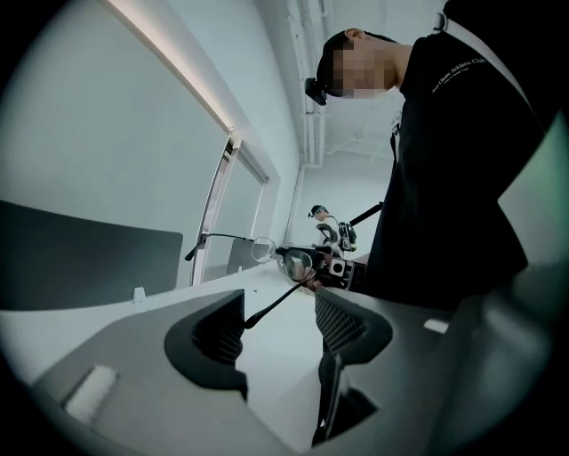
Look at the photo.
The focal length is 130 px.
[request] How far is the point at <341, 126> located from the point at <181, 264>?
1) 3.12 m 2) 5.44 m
[reply] 1) 3.12 m
[request] Estimate how far from the lens the point at <357, 199> is.
1) 2.60 m 2) 1.25 m 3) 5.41 m
[reply] 1) 2.60 m
[request] What's the length of the vector from the point at <295, 183> to the point at <256, 159>?
1) 0.91 m 2) 2.50 m 3) 1.51 m
[reply] 3) 1.51 m
[request] From the camera, how far is the point at <218, 256>?
1) 0.57 m 2) 0.31 m 3) 1.04 m
[reply] 3) 1.04 m
[request] depth of the point at <295, 183>
1) 1.31 m 2) 2.66 m 3) 5.38 m 4) 10.91 m
[reply] 2) 2.66 m
[request] Find the depth of the point at <181, 264>.
1) 0.67 m 2) 1.39 m
[reply] 1) 0.67 m
[request] Tell me the distance between the camera and the point at <341, 126>.
1) 1.21 m 2) 2.09 m
[reply] 2) 2.09 m
[request] Need depth of the point at <310, 296> from the camera.
1) 0.82 m 2) 1.37 m
[reply] 1) 0.82 m
